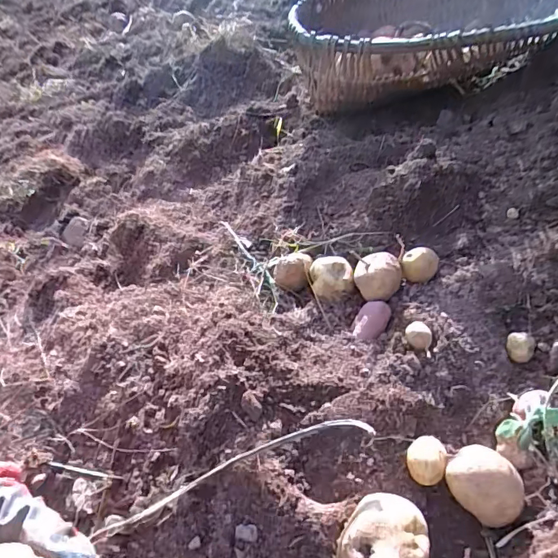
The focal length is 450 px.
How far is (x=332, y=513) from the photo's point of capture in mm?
430

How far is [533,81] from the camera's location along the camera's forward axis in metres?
0.804

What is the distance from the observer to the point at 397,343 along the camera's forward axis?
1.727 ft

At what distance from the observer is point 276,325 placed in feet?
1.836

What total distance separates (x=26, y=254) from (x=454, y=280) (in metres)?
0.910

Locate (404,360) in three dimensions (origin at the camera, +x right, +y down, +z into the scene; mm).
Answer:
(140, 91, 504)

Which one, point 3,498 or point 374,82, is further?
point 374,82

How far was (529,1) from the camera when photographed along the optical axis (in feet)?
3.593

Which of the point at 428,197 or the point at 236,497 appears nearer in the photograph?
the point at 236,497

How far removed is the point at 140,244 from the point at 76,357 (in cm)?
25.7

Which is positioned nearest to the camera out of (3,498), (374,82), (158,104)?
(3,498)

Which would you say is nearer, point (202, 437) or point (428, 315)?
point (202, 437)

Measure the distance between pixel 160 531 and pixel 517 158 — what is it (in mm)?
723

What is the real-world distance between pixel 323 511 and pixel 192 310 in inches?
12.32

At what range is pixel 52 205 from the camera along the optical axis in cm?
109.6

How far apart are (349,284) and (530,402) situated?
246mm

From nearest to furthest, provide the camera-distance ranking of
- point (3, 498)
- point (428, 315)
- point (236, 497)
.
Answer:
point (3, 498)
point (236, 497)
point (428, 315)

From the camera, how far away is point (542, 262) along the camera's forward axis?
0.568 m

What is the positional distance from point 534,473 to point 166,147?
39.58 inches

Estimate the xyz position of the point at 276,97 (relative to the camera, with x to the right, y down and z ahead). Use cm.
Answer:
(-0.7, -46.8, 115.7)

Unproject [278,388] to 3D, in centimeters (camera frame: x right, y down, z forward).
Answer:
(0.0, 12.2, 50.2)

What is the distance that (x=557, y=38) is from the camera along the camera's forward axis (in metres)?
0.761

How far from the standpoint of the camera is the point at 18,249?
3.298 ft
